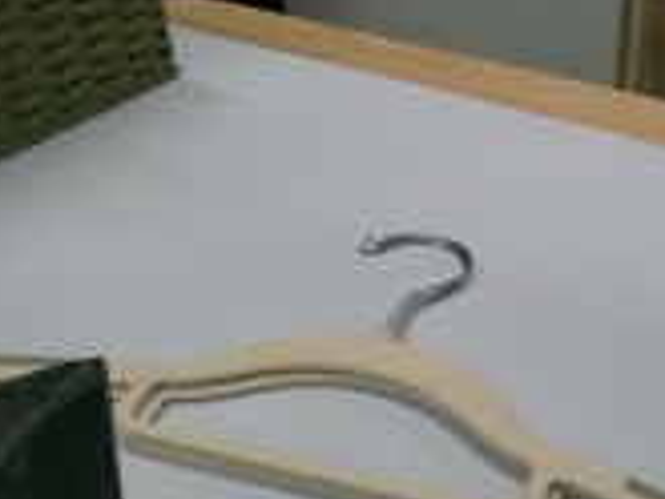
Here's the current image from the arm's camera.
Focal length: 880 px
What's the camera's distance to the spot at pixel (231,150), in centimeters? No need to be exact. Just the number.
49
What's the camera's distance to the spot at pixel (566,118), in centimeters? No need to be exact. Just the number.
53
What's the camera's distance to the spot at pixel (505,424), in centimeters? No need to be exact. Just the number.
29
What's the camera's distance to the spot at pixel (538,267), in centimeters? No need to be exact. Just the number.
37
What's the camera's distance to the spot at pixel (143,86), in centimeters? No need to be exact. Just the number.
56
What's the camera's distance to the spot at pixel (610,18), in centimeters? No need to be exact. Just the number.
150
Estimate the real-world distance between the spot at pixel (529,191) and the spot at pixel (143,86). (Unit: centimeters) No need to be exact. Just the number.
26
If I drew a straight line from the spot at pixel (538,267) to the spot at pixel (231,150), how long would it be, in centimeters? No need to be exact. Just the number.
19
